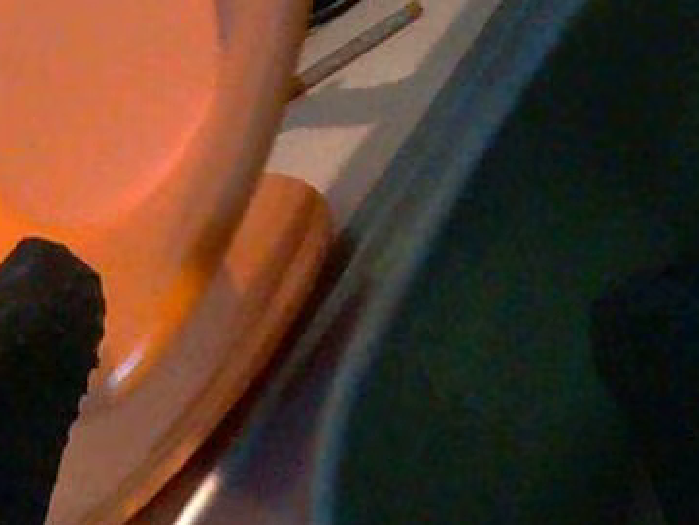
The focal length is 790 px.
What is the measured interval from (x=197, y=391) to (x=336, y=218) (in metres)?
0.084

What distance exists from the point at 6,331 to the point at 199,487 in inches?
5.48

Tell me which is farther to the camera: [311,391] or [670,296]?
[311,391]

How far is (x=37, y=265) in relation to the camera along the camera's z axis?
9.0cm

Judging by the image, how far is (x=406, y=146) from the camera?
0.284 meters

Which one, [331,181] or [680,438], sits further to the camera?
[331,181]

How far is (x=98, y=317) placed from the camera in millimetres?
98

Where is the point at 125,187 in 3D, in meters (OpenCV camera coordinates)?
(-0.051, -0.017, 0.177)

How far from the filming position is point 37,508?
79mm

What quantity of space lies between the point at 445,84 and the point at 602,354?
0.726ft

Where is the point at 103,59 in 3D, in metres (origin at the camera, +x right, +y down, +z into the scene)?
(-0.058, -0.047, 0.180)

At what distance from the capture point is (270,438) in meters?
0.202

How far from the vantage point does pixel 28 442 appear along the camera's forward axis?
77 millimetres

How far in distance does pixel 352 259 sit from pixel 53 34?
10.6cm

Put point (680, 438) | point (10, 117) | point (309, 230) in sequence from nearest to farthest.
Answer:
point (680, 438)
point (10, 117)
point (309, 230)

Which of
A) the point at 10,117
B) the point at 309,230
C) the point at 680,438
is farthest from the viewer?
the point at 309,230

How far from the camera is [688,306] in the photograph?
89mm

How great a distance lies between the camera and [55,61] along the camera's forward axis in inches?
7.42

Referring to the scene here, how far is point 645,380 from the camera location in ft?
0.299

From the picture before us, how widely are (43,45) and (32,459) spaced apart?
0.467 feet

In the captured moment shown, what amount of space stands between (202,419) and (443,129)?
13.1 cm

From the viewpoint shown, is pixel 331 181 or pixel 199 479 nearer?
pixel 199 479

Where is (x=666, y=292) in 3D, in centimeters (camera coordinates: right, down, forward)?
(3.7, 0.3, 9.5)
